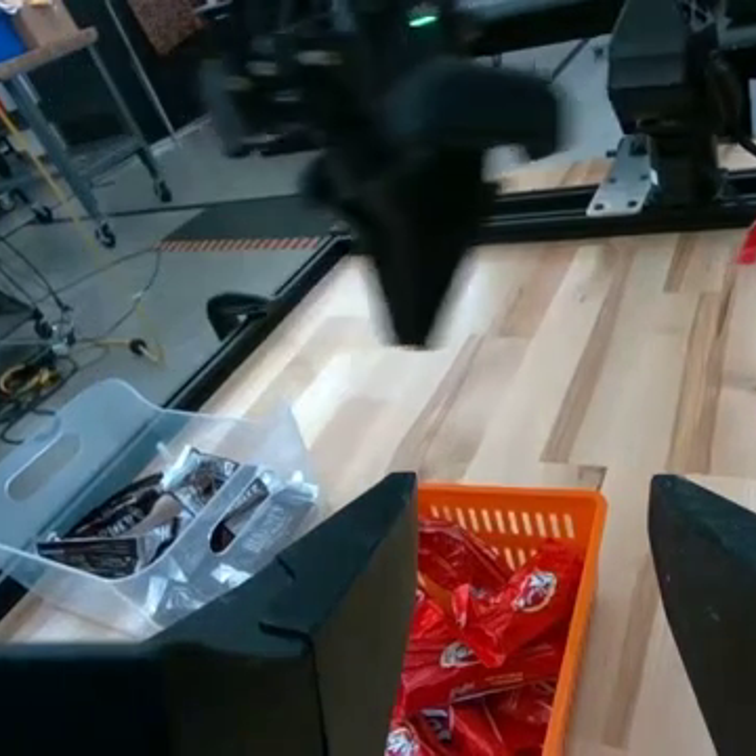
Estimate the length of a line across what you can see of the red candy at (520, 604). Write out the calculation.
Real span ≈ 5.9 cm
Endpoints: (461, 635), (581, 574)
Apparent span = √((581 - 461)² + (635 - 574)²) = 135 px
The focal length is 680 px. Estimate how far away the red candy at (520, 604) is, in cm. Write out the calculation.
Depth = focal length · real span / apparent span = 680 · 5.9 / 135 = 29.7 cm
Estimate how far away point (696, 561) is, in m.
0.088
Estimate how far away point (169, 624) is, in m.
0.385
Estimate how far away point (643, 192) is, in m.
0.616
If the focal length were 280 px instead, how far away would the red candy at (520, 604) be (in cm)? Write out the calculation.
Depth = focal length · real span / apparent span = 280 · 5.9 / 135 = 12.2 cm
